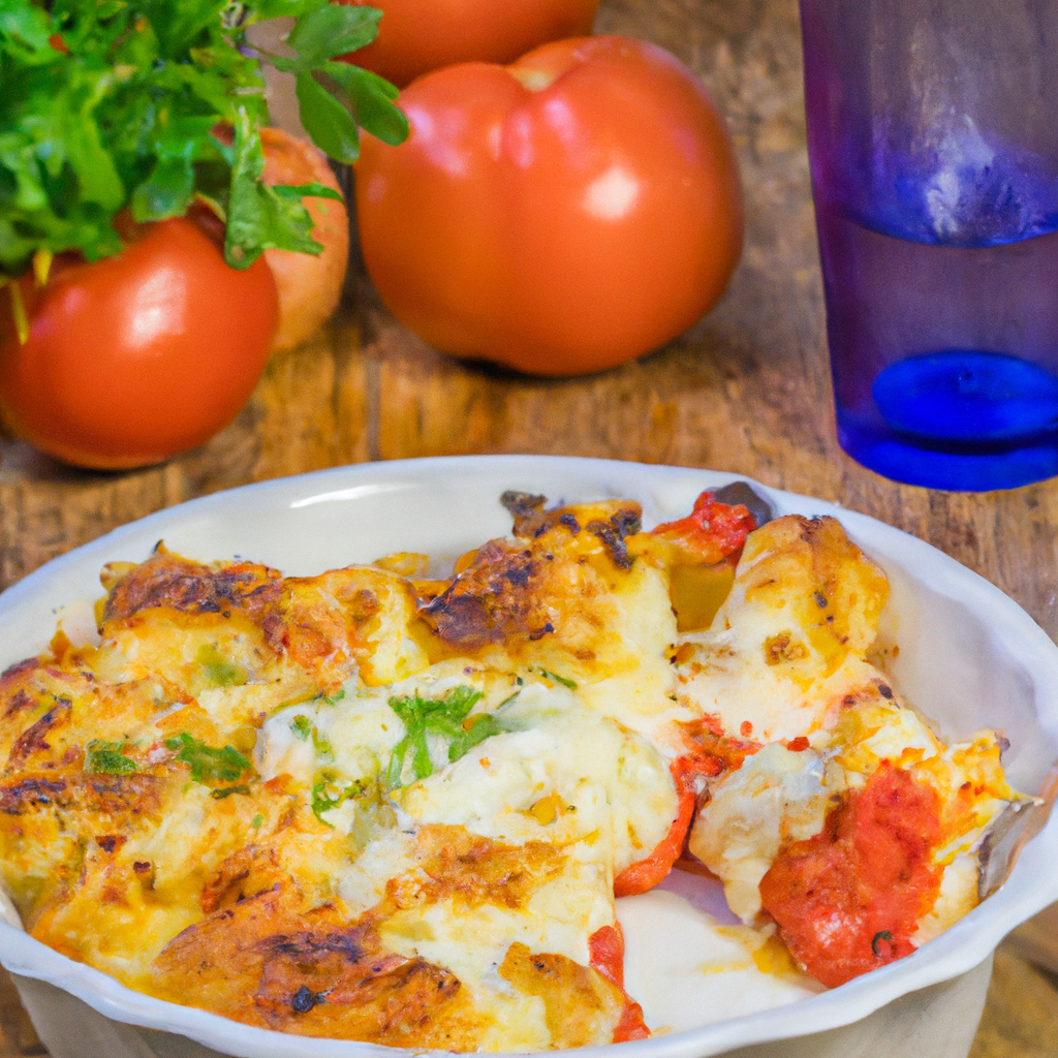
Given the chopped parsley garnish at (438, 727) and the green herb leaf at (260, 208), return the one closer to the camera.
The chopped parsley garnish
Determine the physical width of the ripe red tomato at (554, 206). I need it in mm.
87mm
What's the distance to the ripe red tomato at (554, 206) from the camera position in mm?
460mm
